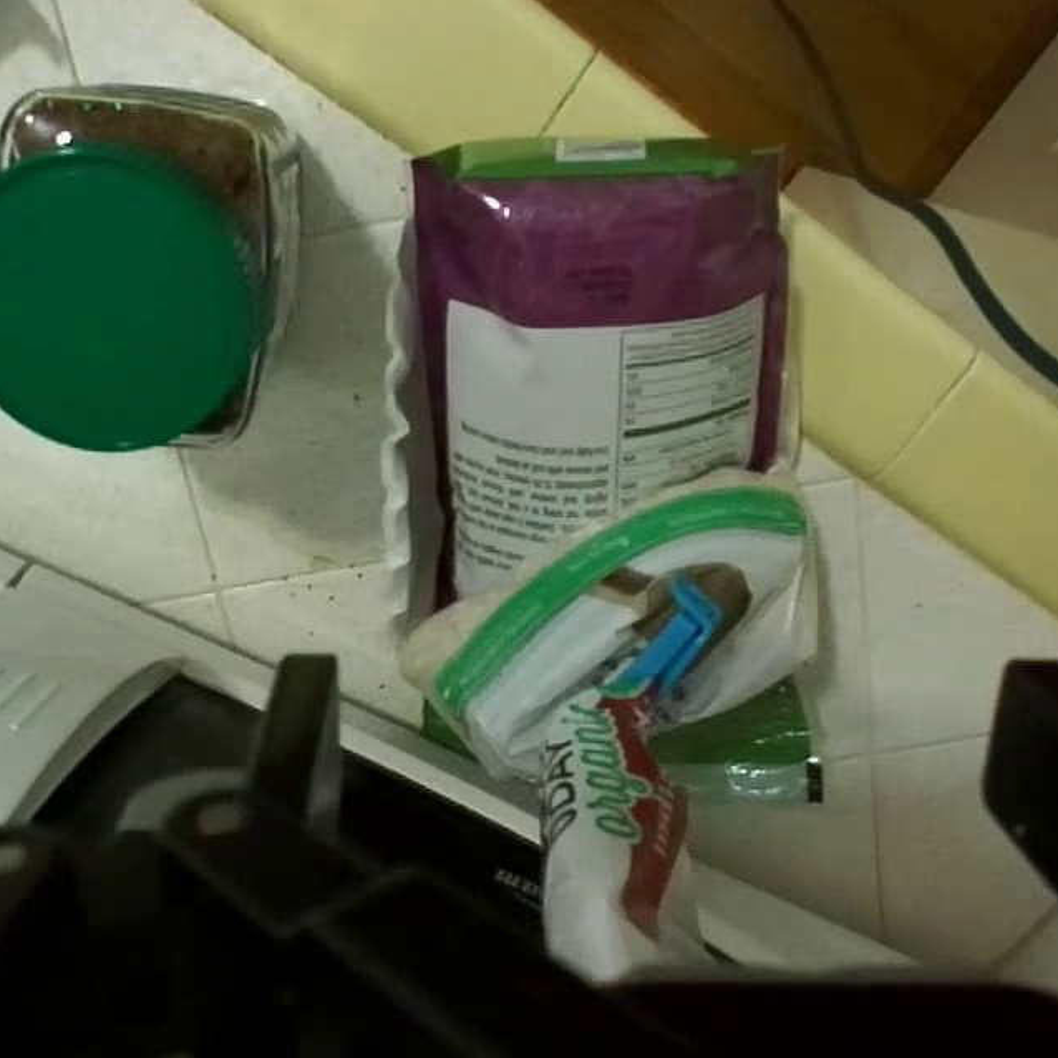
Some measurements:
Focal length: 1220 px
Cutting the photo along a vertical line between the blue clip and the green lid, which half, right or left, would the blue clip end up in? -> Right
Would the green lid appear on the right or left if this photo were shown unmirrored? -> Left
